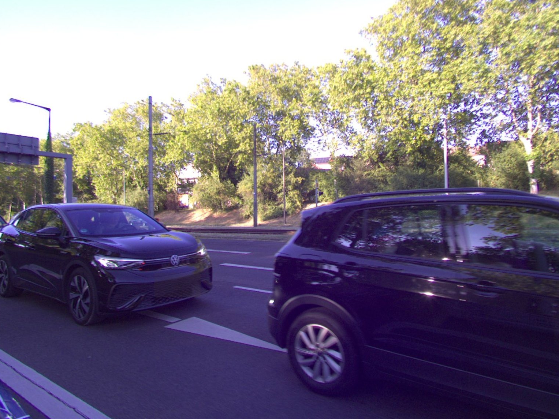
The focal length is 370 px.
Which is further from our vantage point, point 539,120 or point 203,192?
point 203,192

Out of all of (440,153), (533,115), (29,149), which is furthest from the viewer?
(440,153)

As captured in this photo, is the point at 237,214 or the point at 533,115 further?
the point at 237,214

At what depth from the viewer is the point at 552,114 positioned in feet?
123

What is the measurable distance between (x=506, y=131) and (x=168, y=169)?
152 feet

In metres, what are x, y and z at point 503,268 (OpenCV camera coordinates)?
(1.76, 0.45, 2.86)

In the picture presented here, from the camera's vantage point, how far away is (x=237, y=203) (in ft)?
164

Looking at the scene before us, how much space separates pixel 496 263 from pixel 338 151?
146ft

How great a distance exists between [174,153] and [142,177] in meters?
23.1

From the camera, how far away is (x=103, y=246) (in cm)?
514

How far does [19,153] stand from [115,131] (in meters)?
39.2

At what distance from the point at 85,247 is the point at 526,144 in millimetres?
38886

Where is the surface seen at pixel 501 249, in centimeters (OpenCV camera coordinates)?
(205, 36, 335)

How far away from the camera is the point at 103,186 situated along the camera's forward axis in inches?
2879

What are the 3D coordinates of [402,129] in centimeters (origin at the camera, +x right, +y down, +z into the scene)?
(1278, -808, 3779)

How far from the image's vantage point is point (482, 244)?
3.40 meters

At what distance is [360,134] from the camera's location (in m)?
42.1

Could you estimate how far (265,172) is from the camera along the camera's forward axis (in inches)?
1865

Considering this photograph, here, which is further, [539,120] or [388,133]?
[388,133]

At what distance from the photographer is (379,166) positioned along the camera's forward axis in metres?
49.3

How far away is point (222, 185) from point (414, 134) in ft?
122

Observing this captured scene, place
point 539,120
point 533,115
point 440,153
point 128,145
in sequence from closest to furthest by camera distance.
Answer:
point 539,120 < point 533,115 < point 440,153 < point 128,145

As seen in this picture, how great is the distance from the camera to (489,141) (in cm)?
4534
